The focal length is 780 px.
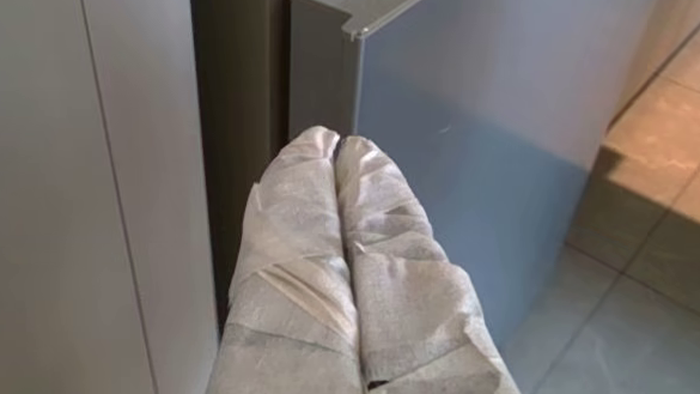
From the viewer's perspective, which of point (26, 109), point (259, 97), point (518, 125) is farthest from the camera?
point (518, 125)

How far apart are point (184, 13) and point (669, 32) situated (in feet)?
4.367

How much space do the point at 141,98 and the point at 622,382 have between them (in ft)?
3.313

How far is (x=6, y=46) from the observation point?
29.5cm

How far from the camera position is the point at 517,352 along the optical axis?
1.212 m

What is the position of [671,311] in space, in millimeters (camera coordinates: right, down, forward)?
(503, 183, 1293)

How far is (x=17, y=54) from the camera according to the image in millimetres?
302

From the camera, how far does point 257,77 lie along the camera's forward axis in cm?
43.5

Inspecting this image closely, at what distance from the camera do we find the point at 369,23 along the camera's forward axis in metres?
0.388

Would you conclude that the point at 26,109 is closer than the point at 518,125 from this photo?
Yes

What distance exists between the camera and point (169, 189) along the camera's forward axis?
43.7 cm

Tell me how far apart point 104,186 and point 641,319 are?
1084mm

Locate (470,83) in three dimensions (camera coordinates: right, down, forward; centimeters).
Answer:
(7.9, -7.7, 54.1)

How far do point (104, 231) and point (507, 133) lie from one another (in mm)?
382

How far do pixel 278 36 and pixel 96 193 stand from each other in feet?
0.425

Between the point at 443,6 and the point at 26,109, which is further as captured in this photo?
the point at 443,6

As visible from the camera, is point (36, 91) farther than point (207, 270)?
No

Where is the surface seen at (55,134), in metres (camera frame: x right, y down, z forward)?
(-0.134, -0.028, 0.341)

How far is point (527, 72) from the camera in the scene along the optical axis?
0.638 metres

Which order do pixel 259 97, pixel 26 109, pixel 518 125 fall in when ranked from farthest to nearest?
pixel 518 125, pixel 259 97, pixel 26 109

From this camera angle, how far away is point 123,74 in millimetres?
361

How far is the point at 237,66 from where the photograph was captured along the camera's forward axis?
0.435 metres

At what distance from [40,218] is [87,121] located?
0.052m
